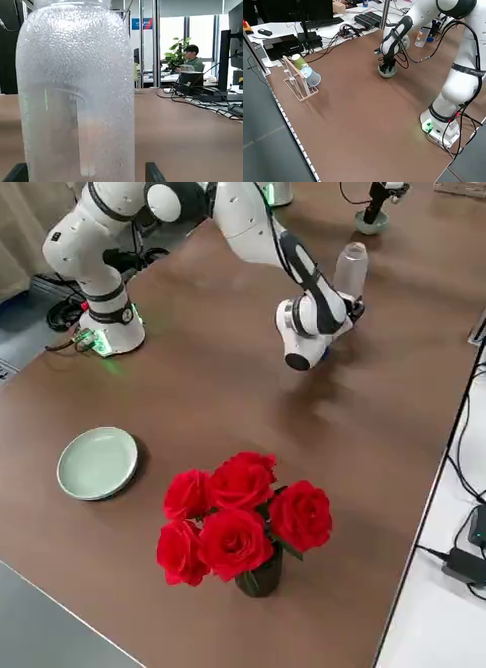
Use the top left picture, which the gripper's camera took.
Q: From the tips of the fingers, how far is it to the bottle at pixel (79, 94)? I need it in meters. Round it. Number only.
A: 0.06
